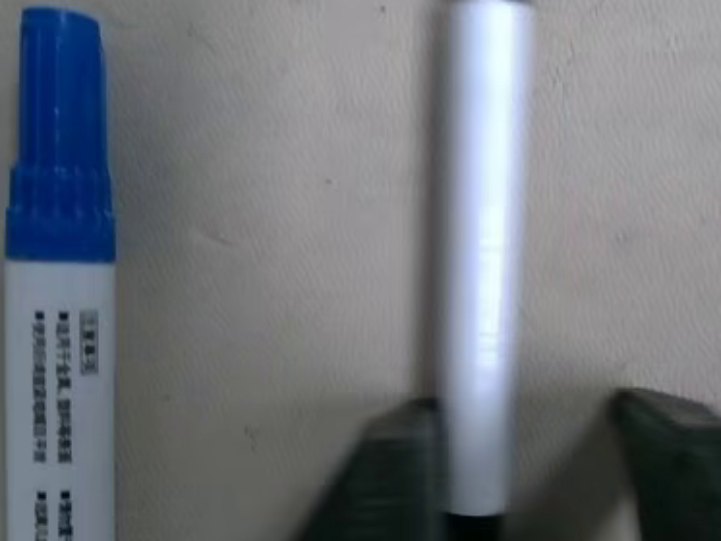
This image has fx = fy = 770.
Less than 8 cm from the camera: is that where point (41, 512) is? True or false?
false
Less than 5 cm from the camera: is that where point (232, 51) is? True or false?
false
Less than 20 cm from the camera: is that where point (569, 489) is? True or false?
true
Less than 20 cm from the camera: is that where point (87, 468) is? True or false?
true
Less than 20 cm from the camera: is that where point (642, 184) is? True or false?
true
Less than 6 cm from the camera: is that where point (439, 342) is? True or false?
false
